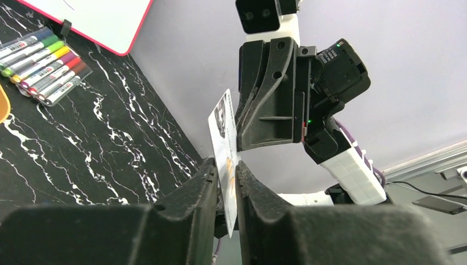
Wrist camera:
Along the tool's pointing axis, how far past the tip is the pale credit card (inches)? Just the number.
0.4
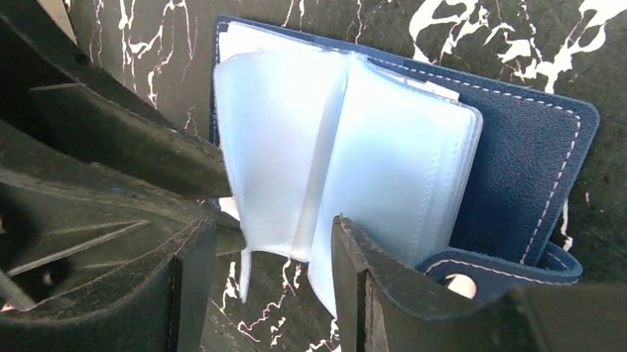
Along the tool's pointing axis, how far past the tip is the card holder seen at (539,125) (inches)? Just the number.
0.2
